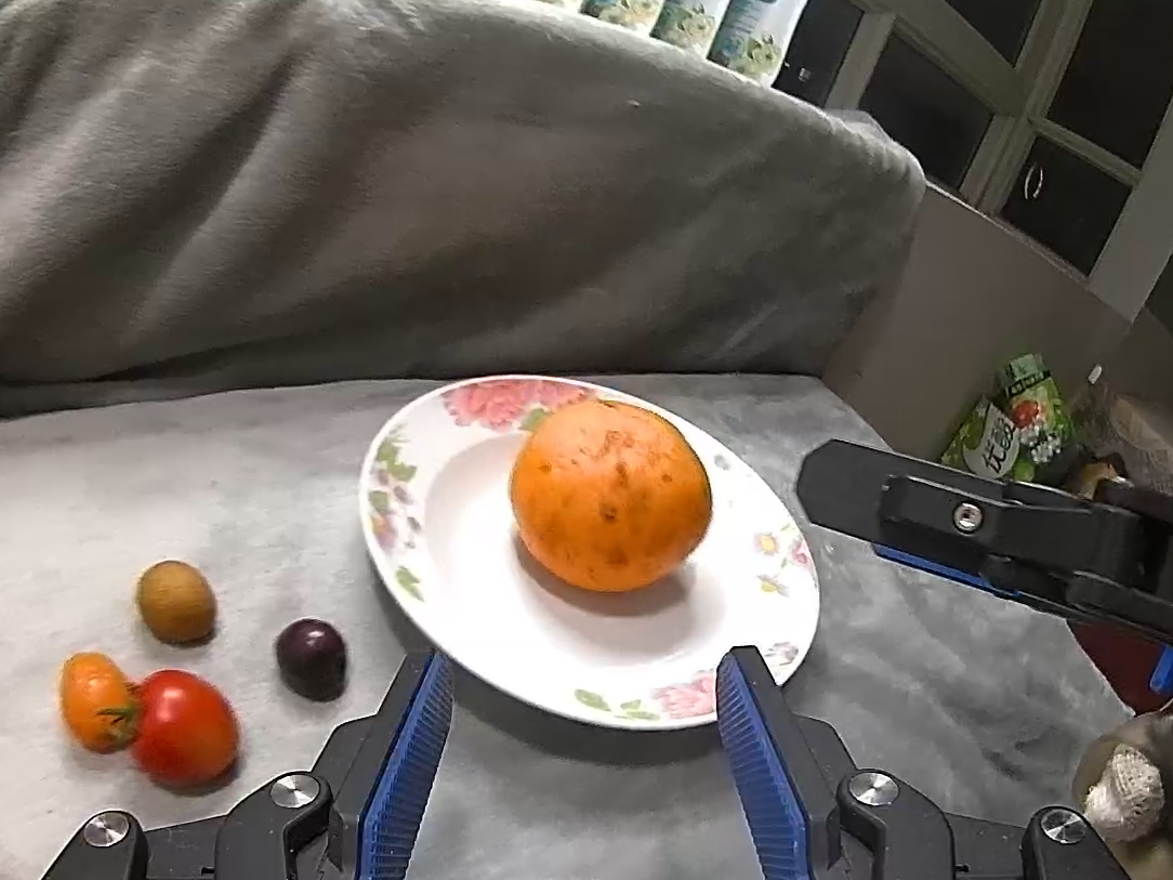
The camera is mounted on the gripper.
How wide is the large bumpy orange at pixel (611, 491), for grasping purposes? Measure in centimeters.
Approximately 7.1 centimeters

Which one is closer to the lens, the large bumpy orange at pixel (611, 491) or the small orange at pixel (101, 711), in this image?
The small orange

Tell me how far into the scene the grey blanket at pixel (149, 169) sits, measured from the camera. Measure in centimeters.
Approximately 18.9 centimeters

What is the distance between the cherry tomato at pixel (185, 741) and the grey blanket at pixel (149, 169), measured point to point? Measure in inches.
Approximately 7.9 inches

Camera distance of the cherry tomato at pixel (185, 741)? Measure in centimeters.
Approximately 13.9 centimeters

